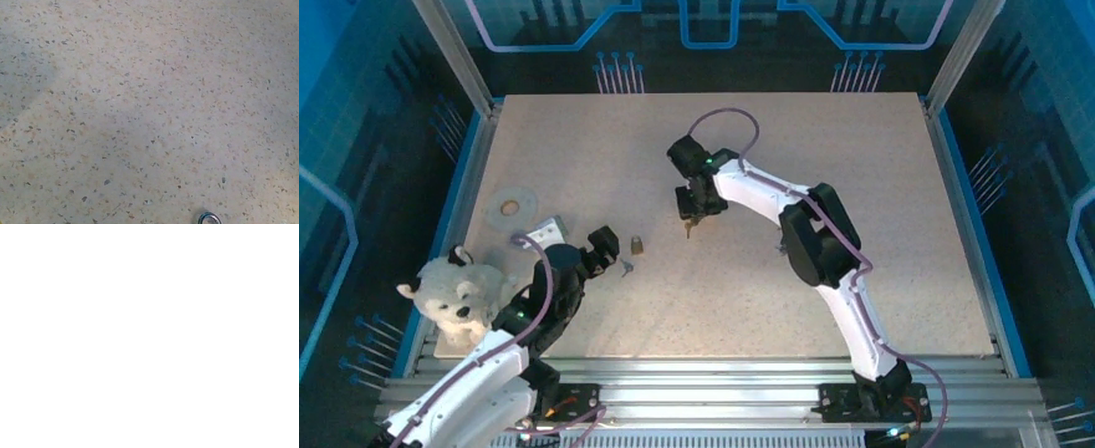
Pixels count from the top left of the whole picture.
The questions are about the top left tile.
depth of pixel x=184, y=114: 28.6 centimetres
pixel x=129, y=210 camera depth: 22.5 centimetres
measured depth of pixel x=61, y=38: 27.1 centimetres
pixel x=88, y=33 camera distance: 28.6 centimetres
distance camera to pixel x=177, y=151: 26.4 centimetres
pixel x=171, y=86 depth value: 29.5 centimetres
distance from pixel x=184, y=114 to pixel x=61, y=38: 11.4 centimetres
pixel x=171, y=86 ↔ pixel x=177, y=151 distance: 6.0 centimetres
